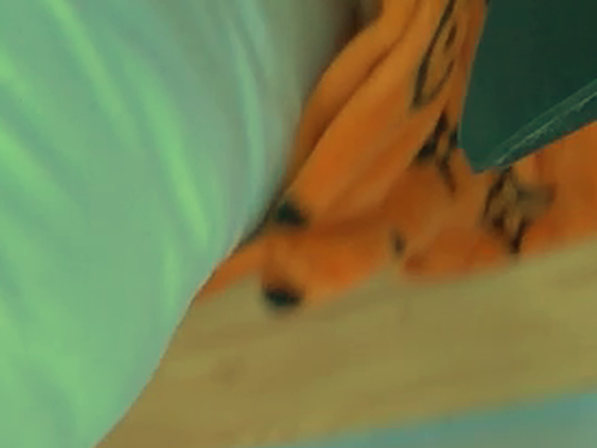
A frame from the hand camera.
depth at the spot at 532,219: 530 mm.
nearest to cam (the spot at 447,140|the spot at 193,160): The spot at 193,160.
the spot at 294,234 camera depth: 388 mm.
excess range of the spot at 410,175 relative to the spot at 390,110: 61 mm.
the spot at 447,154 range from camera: 444 mm.
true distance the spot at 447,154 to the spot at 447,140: 10 mm.
